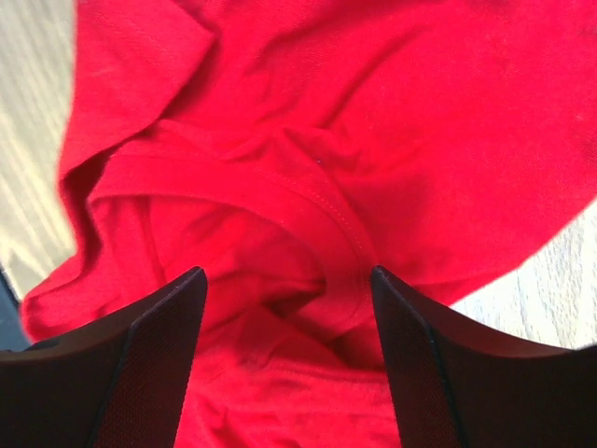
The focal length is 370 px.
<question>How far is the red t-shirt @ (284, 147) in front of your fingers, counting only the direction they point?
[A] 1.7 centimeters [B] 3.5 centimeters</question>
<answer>[B] 3.5 centimeters</answer>
